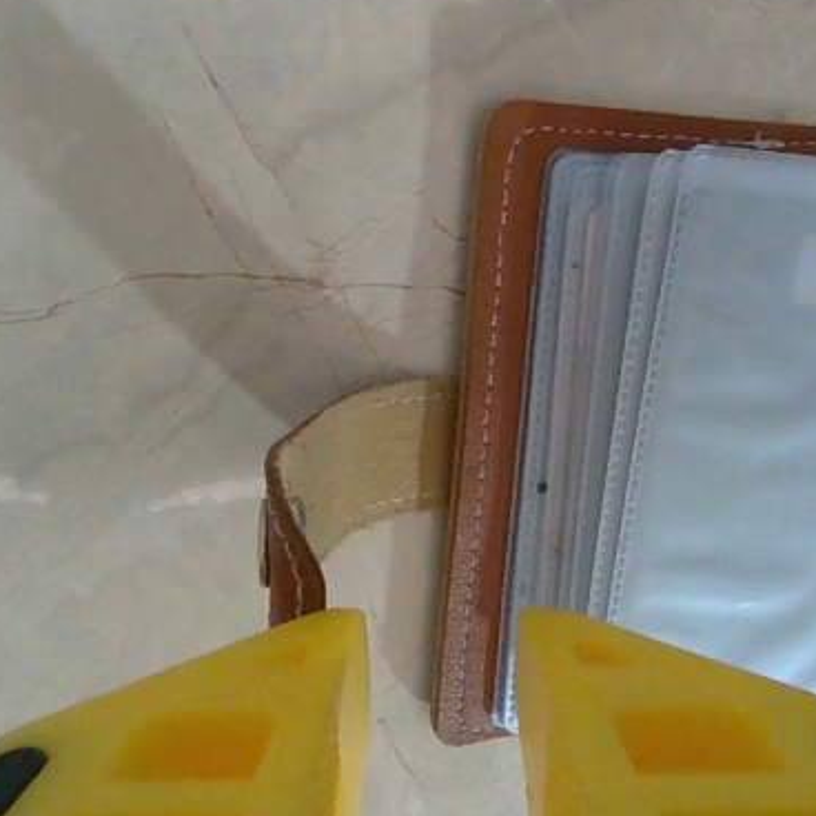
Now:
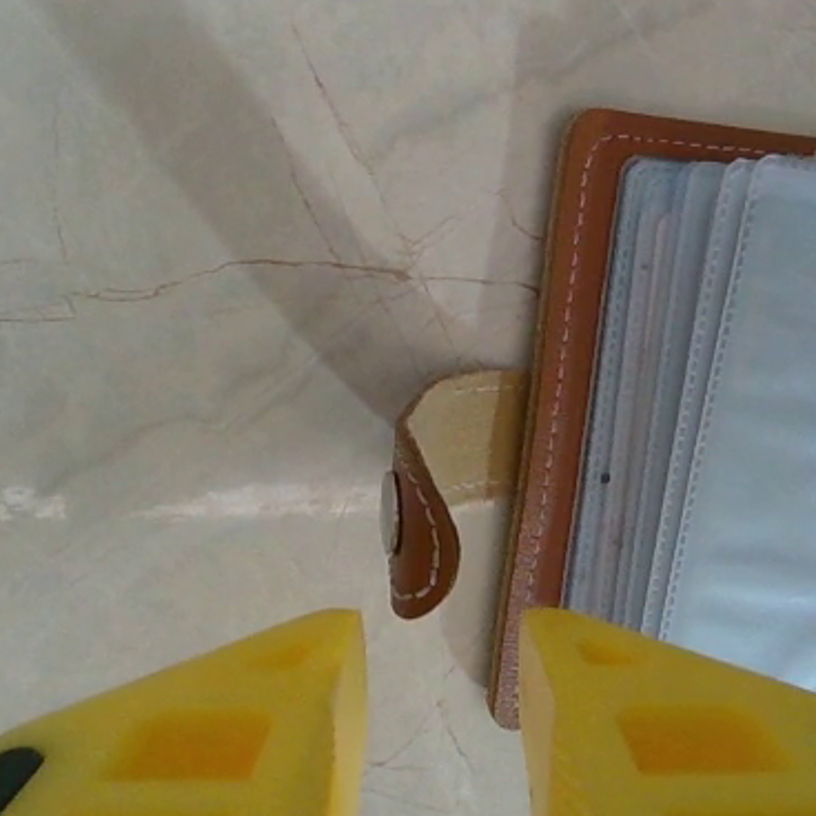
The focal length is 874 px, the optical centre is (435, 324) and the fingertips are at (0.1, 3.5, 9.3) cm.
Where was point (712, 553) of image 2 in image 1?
[655, 561]
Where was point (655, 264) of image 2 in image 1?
[586, 263]
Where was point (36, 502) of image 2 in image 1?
out of view
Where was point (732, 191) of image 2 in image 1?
[662, 185]
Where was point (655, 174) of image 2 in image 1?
[582, 167]
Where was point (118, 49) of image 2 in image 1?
out of view
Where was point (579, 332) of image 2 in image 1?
[508, 337]
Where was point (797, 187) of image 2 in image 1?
[731, 178]
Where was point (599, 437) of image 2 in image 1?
[534, 445]
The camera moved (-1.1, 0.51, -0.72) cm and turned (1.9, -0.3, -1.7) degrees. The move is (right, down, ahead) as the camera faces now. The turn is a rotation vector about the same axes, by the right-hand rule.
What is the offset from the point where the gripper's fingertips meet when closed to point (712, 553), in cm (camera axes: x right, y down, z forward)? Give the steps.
Same point in image 1: (655, 561)
Lens distortion: small
With the camera's turn undone = (655, 561) rotated by (-1.9, 0.3, 1.7) degrees = (654, 599)
Disparity in x = 654 - 712 = -58 px
Pixels from centre = 654 - 435 = 219 px
Depth = (focal length · move right - pixels from centre · move ahead) / disparity = (874 · (-1.1) - 219 · (-0.72)) / (-58) = (-961.4 - (-157.68)) / (-58) = -803.72 / (-58) = 13.9 cm
Right of the camera = (x - centre x) · depth / focal length = (712 - 435) · 13.9 / 874 = 4.4 cm
Down from the camera = (y - centre y) · depth / focal length = (553 - 324) · 13.9 / 874 = 3.6 cm
Offset = (right, down, depth) - fingertips = (4.4, 3.6, 13.9) - (0.1, 3.5, 9.3) = (4.3, 0.1, 4.6) cm
Would the fingertips close on that exact spot? no
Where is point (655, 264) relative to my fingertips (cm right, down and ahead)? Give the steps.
Same point in image 1: (586, 263)
Lens distortion: small
With the camera's turn undone = (586, 263) rotated by (-1.9, 0.3, 1.7) degrees = (592, 297)
Disparity in x = 592 - 655 = -63 px
Pixels from centre = 592 - 435 = 157 px
Depth = (focal length · move right - pixels from centre · move ahead) / disparity = (874 · (-1.1) - 157 · (-0.72)) / (-63) = (-961.4 - (-113.04)) / (-63) = -848.36 / (-63) = 13.5 cm
Right of the camera = (x - centre x) · depth / focal length = (655 - 435) · 13.5 / 874 = 3.4 cm
Down from the camera = (y - centre y) · depth / focal length = (264 - 324) · 13.5 / 874 = -0.9 cm
Offset = (right, down, depth) - fingertips = (3.4, -0.9, 13.5) - (0.1, 3.5, 9.3) = (3.3, -4.4, 4.2) cm
Would the fingertips close on that exact spot? no
